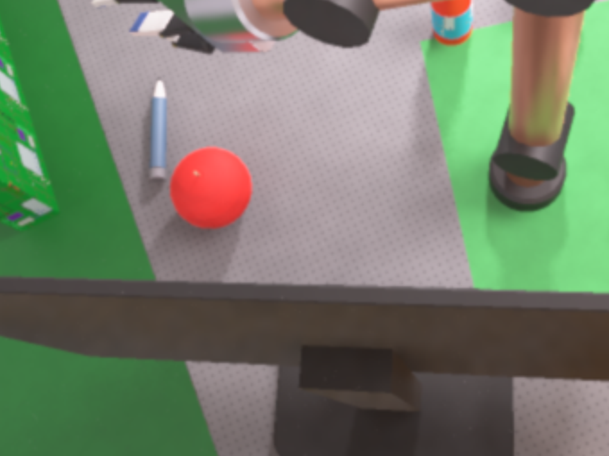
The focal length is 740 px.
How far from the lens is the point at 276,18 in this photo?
0.48 meters

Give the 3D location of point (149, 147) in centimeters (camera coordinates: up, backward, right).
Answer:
(9.2, -83.6, -17.4)

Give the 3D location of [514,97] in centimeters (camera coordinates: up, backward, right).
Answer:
(9.8, -54.0, 15.7)

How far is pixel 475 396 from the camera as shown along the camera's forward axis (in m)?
0.68

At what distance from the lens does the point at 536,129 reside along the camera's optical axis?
0.57m

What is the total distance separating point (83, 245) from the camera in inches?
73.56

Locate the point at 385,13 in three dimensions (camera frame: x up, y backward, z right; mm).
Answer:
(244, -820, 93)

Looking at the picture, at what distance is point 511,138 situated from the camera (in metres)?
0.61

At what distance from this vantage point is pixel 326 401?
710mm

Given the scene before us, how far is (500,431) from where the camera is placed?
26.38 inches

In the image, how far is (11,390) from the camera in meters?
1.80

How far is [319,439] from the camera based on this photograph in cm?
70.2
